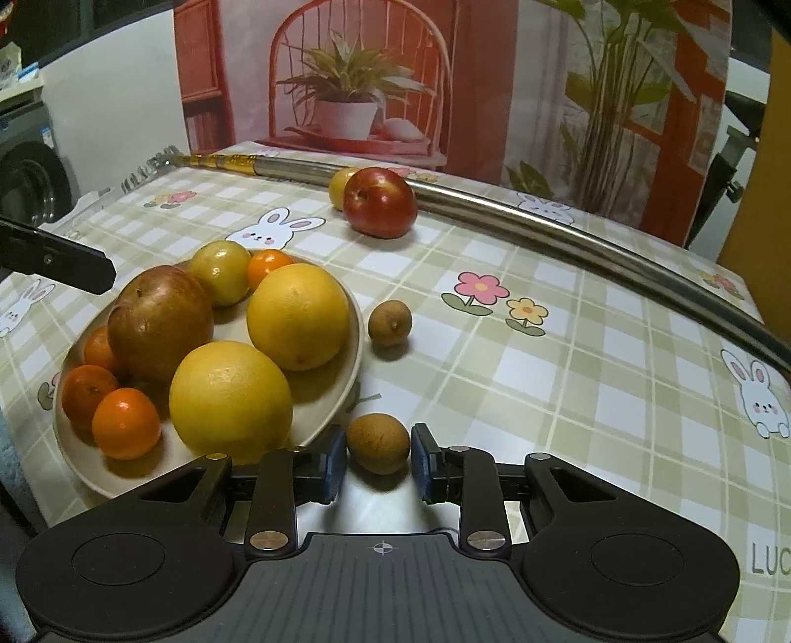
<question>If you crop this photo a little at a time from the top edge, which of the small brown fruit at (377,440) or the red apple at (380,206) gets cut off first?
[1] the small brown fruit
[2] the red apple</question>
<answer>2</answer>
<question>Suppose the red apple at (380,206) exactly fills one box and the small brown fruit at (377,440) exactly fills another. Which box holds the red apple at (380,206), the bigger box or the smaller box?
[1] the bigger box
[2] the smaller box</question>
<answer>1</answer>
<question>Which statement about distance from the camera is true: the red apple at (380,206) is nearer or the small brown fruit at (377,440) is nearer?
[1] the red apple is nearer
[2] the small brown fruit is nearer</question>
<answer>2</answer>
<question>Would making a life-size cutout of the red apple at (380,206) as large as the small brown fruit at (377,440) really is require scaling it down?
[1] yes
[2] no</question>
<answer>1</answer>
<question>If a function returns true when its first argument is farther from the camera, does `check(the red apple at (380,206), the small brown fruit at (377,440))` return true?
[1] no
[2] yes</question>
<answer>2</answer>
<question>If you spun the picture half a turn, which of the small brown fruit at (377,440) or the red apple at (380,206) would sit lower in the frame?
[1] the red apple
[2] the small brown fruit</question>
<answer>1</answer>
